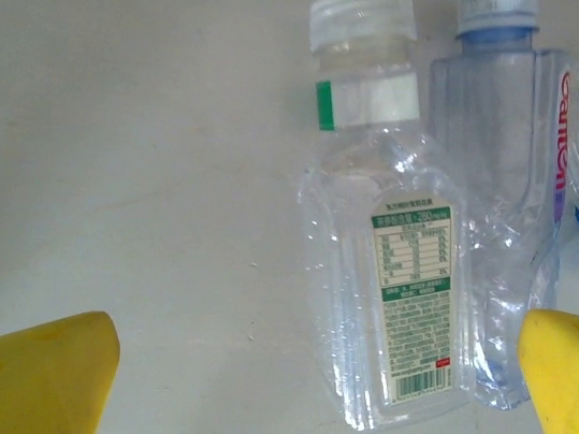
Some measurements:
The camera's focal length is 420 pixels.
Could you tell me how far to the left or right the Ganten bottle at x=503, y=198 is from the fingers (centimetres)? Number only. Positive means right. -> 7.6
Could you tell me how far to the left or right the green-label bottle at x=395, y=273 is from the fingers (centimetres)? Number only. Positive means right. -> 2.8
How far ahead, along the approach direction, is the green-label bottle at x=395, y=273 from the gripper fingers (centimetres)? Number only. -> 5.0
How far is the Ganten bottle at x=503, y=198 beyond where the jaws currently end, along the gripper axis (centimetres)? Number only. -> 8.1
